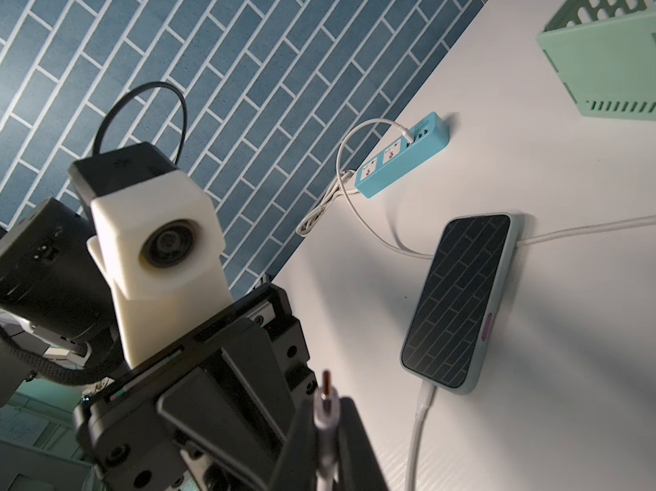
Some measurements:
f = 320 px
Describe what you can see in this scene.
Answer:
A phone lies face up on a white surface, with white cables near it and a blue power strip beside a blue tiled wall. Part of a light green basket with holes shows at the top right. A black and white robotic gripper fills much of the left and bottom of the view.
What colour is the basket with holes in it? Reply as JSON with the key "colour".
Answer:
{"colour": "light green"}
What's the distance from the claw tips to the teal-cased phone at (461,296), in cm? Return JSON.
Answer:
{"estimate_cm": 21.7}
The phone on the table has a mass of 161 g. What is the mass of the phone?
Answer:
161 g
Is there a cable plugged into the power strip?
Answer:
Yes, there is.
